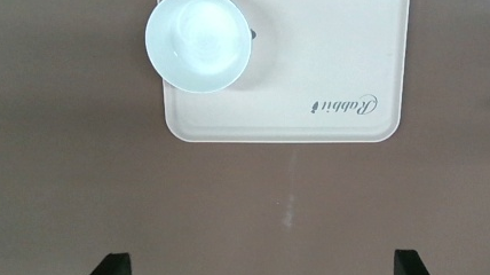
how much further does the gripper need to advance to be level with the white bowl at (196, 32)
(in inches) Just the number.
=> 15.1
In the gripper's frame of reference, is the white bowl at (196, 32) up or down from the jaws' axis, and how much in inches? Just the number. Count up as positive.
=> 4.0
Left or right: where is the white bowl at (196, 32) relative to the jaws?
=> left
